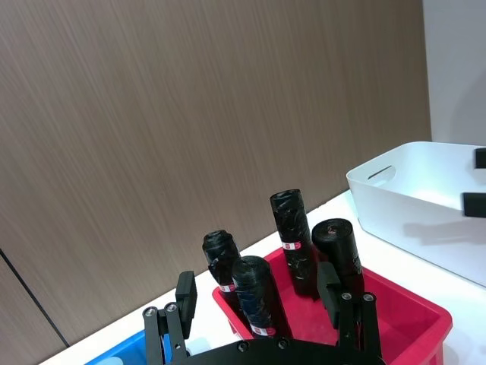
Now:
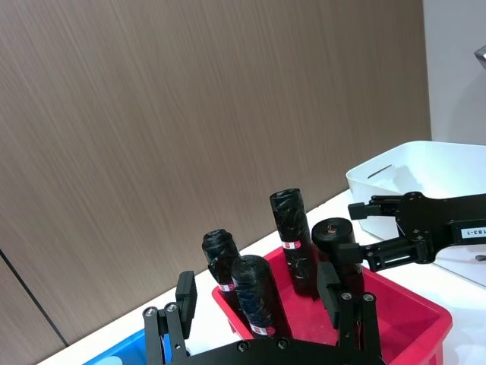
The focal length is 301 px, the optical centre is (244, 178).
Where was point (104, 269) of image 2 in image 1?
[104, 269]
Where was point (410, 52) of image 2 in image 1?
[410, 52]
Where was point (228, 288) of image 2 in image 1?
[228, 289]
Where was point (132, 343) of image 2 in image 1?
[133, 343]
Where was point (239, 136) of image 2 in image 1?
[239, 137]
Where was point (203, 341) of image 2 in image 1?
[203, 341]
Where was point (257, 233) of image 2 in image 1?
[258, 233]
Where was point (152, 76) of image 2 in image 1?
[152, 77]
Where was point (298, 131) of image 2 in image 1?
[299, 131]
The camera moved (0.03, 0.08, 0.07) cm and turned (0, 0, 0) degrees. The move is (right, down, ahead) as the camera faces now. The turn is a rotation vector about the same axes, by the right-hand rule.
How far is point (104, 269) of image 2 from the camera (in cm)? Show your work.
Same point in image 1: (104, 269)
Lens distortion: small
With the camera's turn undone = (104, 269) rotated by (0, 0, 0) degrees = (104, 269)
Shift in x = 104 - 104 = 0 px, too small to triangulate
Depth: about 51.9 cm
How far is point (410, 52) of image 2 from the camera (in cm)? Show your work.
Same point in image 1: (410, 52)
Lens distortion: small
With the camera's turn undone = (410, 52) rotated by (0, 0, 0) degrees = (410, 52)
Shift in x = 410 - 410 = 0 px, too small to triangulate
Depth: about 75.2 cm
